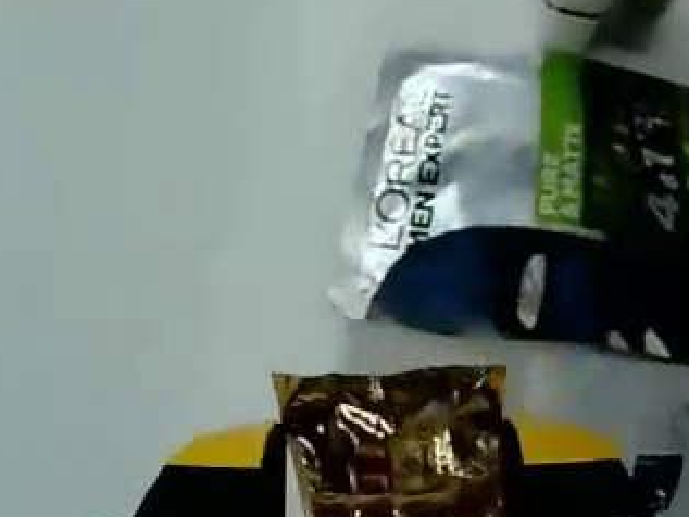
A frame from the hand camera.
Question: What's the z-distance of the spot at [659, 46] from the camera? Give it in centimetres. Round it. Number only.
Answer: 16

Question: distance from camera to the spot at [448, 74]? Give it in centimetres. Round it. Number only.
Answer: 17

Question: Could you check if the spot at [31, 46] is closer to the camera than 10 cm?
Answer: Nope

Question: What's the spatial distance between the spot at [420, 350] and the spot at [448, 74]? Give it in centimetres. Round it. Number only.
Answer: 11

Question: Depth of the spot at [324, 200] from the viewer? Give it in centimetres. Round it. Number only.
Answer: 17

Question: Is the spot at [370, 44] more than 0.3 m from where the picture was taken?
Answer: Nope

